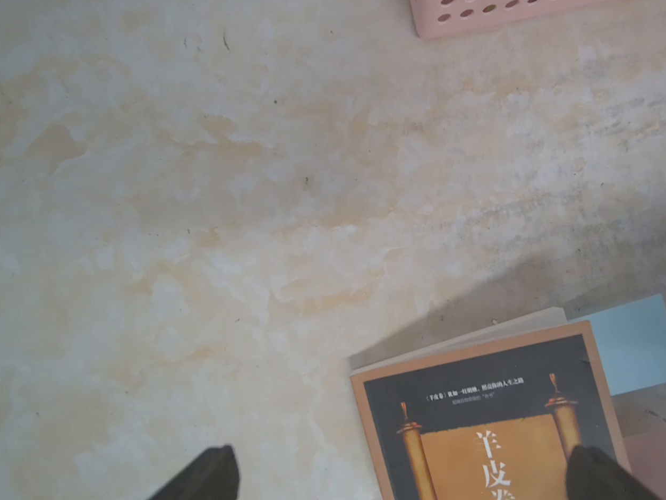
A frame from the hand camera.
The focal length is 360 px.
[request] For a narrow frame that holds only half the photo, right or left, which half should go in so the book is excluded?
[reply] left
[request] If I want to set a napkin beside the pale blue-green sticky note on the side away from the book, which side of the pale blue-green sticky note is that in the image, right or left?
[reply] right
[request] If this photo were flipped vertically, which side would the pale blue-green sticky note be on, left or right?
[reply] right
